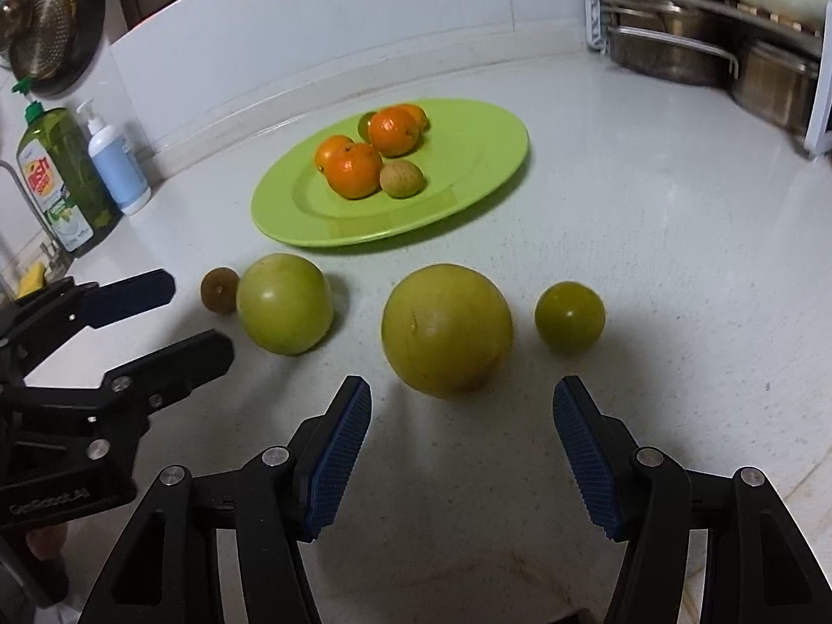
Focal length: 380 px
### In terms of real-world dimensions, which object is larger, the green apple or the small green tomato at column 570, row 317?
The green apple.

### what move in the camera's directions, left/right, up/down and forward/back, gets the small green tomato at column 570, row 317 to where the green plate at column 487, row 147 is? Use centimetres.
Left by 2.3 cm / up by 11.5 cm / forward by 12.7 cm.

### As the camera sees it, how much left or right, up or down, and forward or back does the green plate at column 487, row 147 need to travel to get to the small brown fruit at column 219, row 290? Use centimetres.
Left by 16.3 cm / down by 10.6 cm / back by 7.8 cm.

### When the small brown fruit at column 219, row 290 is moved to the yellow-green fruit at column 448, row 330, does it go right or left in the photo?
Right.

